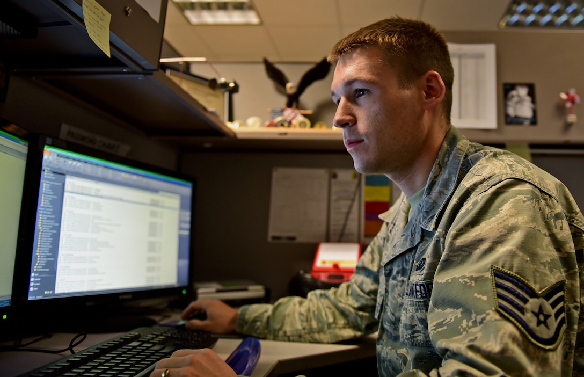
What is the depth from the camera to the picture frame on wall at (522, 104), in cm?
122.8
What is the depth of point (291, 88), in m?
1.464
